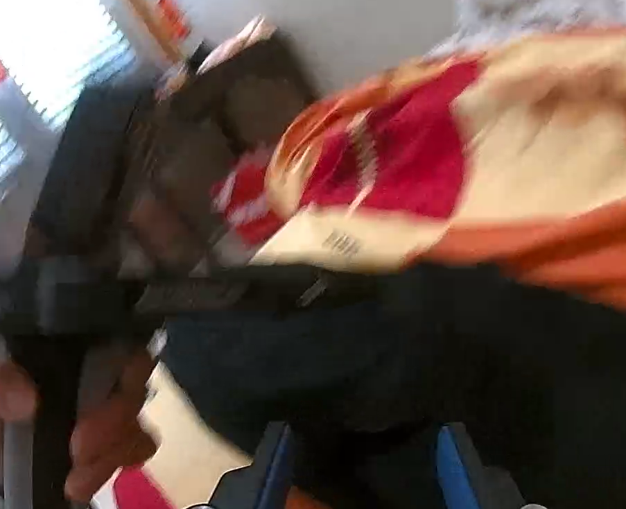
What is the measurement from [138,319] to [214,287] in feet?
0.086

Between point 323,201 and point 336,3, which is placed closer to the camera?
point 323,201

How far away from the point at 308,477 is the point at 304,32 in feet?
5.911

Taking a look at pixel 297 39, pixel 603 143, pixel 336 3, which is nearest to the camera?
pixel 603 143

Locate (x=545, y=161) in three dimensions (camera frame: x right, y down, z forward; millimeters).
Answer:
(168, -74, 278)

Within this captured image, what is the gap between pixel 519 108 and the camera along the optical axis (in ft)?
0.992

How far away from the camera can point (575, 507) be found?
0.371 ft

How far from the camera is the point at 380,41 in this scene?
1457mm

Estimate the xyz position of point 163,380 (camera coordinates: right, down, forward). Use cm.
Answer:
(-14.3, 11.4, 37.5)

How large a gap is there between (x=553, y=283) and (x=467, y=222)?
104mm

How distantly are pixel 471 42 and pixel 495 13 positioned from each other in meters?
0.101

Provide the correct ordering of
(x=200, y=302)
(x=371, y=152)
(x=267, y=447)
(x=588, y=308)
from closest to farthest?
(x=267, y=447) < (x=200, y=302) < (x=588, y=308) < (x=371, y=152)

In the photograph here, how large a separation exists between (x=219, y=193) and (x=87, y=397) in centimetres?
171.5

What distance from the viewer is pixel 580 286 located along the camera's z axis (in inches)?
7.94

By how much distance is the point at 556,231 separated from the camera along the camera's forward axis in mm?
232

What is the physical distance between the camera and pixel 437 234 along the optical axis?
319 millimetres

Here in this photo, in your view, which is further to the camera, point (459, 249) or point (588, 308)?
point (459, 249)

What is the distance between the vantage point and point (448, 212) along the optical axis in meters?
0.333

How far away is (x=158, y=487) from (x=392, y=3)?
1523 mm

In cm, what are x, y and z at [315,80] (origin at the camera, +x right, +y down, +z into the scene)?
(-0.3, -78.4, 180.8)

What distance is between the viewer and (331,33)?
1576 mm

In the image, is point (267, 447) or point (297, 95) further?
point (297, 95)

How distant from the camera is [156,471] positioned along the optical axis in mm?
281
